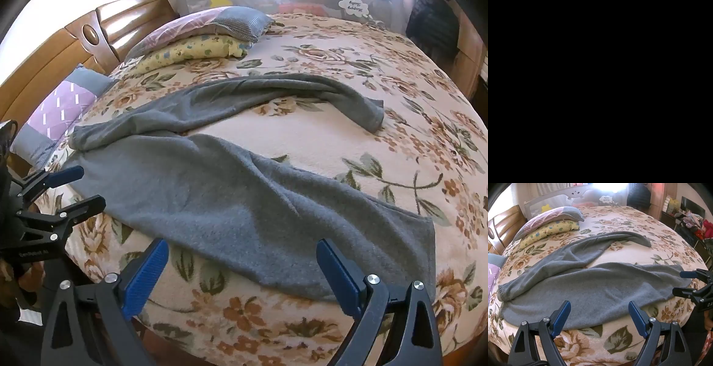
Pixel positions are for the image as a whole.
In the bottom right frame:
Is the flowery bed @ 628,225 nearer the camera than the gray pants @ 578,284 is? No.
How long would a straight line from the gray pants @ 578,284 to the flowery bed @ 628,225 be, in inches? About 23.1 in.
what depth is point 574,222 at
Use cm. About 47.5 cm.
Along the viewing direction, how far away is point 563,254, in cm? About 35.1 cm.
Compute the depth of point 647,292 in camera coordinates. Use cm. About 21.7 cm.
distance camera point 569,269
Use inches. About 11.3 in.
